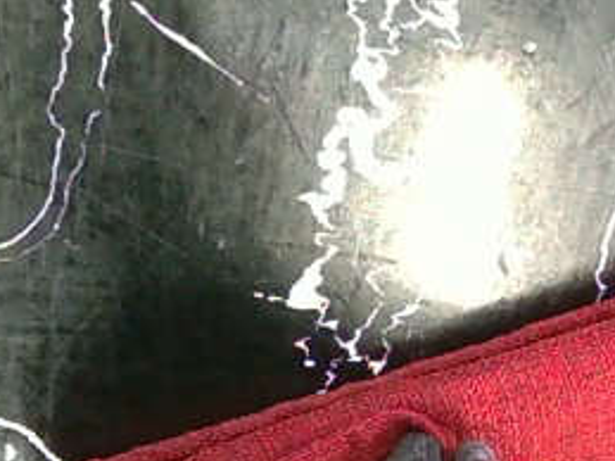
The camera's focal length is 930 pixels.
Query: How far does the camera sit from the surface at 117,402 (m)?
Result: Depth: 0.145 m.
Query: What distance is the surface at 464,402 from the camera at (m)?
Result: Depth: 0.152 m.
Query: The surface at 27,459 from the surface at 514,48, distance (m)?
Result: Around 0.097 m.
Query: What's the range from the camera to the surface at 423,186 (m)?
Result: Approximately 0.149 m.
